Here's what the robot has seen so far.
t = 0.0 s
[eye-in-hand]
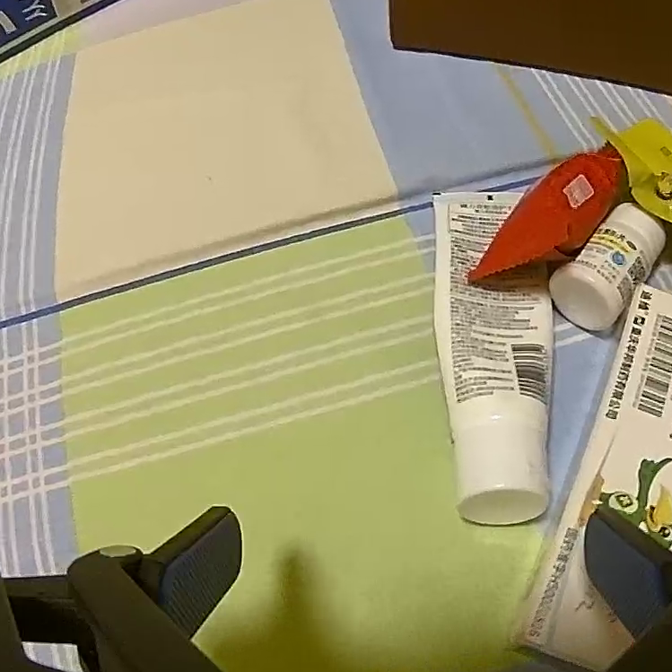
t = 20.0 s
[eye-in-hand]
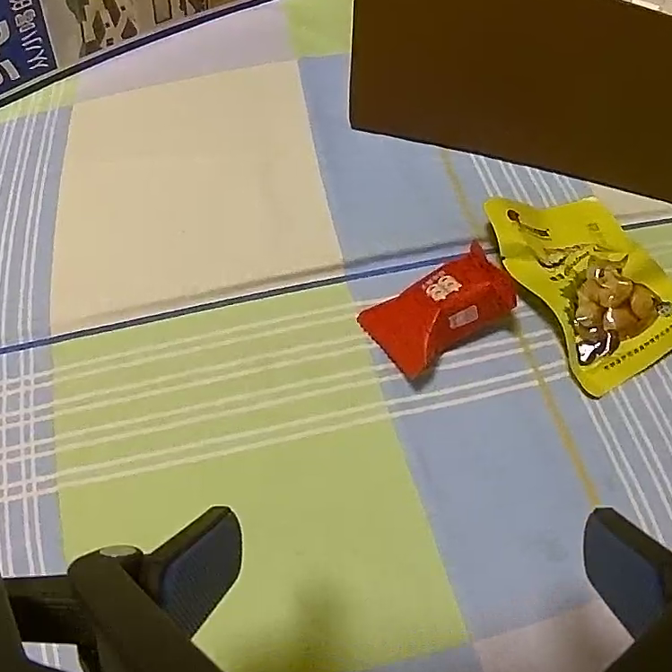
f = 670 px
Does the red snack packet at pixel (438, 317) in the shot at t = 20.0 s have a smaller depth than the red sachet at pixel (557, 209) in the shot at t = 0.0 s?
no
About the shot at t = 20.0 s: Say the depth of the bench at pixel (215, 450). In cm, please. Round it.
about 27 cm
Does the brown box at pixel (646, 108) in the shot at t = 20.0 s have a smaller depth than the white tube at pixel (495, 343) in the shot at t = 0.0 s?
no
